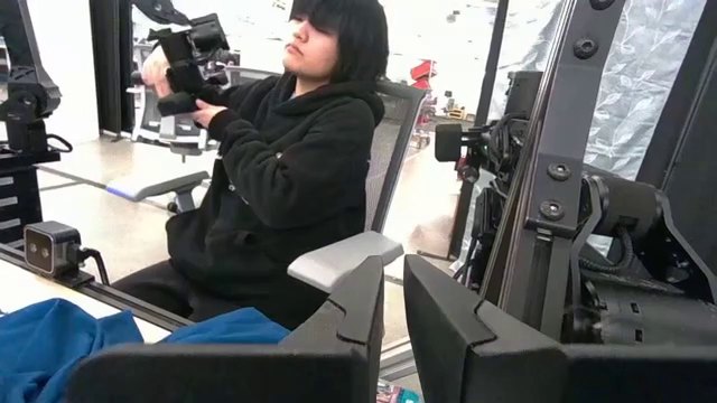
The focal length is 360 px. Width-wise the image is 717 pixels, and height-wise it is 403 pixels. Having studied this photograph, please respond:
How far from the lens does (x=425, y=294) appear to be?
0.08 meters

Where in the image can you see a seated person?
[290, 157]

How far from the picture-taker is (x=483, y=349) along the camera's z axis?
56 millimetres

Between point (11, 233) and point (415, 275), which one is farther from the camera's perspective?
point (11, 233)

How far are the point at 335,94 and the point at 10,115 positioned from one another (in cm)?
62.6

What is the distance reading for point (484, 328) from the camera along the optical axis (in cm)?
6.2

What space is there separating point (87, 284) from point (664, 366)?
47.0 cm

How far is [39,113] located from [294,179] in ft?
1.83

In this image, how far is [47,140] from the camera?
72.5 centimetres

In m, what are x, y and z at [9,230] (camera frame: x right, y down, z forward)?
(-0.663, 0.046, 0.676)

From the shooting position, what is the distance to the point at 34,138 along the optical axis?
0.70 metres

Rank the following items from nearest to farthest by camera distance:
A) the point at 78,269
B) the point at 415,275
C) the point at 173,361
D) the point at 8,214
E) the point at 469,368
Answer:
the point at 173,361 < the point at 469,368 < the point at 415,275 < the point at 78,269 < the point at 8,214

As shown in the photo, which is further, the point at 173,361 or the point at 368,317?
the point at 368,317

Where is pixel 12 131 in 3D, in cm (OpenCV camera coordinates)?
(-66.7, -14.1, 68.7)

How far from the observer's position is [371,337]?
0.06m

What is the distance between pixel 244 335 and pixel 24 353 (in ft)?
0.45

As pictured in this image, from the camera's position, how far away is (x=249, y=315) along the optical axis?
30.9 cm

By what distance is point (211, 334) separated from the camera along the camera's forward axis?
28.2 centimetres
